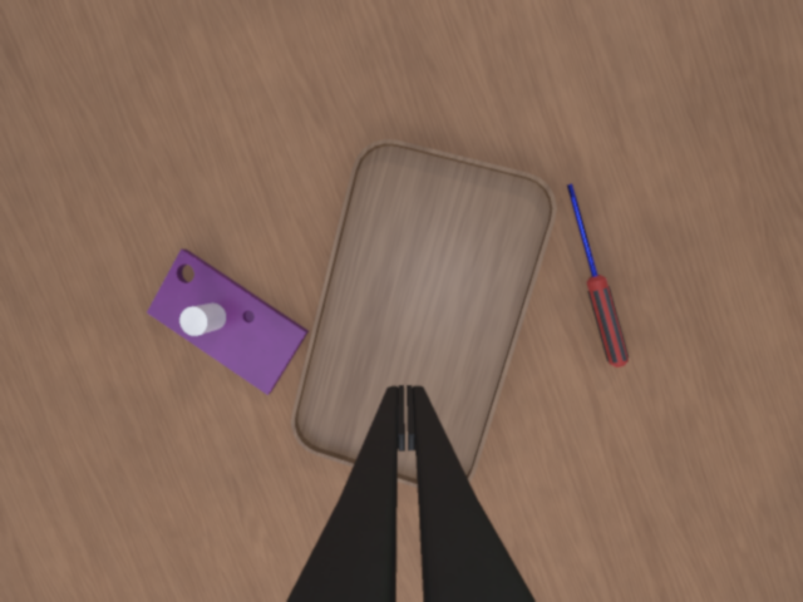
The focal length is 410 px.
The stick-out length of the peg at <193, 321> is 28 mm.
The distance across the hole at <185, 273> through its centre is 17 mm.
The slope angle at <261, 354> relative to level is 0 degrees.
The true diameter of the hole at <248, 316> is 11 mm.
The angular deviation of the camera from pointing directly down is 9 degrees.
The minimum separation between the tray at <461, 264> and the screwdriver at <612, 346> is 11 mm.
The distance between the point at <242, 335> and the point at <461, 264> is 197 mm.
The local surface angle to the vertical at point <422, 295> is 90 degrees.
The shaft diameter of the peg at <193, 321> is 23 mm.
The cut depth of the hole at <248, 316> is 5 mm.
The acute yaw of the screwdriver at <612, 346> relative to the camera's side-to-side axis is 73 degrees.
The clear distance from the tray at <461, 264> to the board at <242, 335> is 6 mm.
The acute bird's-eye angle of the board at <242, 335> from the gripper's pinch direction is 34 degrees.
